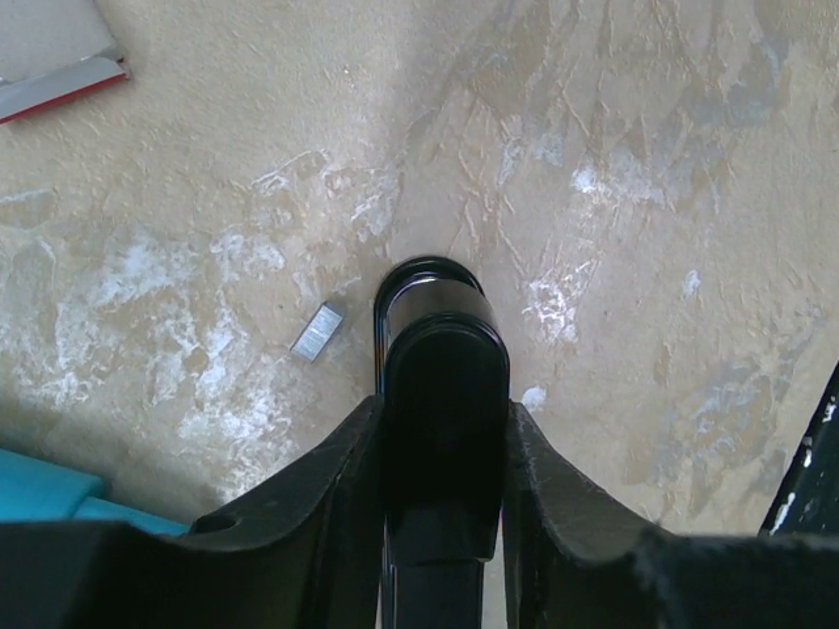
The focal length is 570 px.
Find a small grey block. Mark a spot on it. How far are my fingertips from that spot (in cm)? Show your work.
Where the fingertips would meet: pixel (446, 412), depth ≈ 14.8 cm
Small grey block: pixel (327, 320), depth ≈ 17.0 cm
Ahead = object depth - fingertip depth = 17.0 - 14.8 = 2.2 cm
Right of the fingertips ≈ -3.7 cm
Down from the fingertips ≈ -2.4 cm
Distance = sqrt(ahead^2 + right^2 + down^2) = sqrt(2.2^2 + (-3.7)^2 + (-2.4)^2) = 4.9 cm
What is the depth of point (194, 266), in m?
0.173
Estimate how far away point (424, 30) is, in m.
0.177
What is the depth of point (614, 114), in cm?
19.1
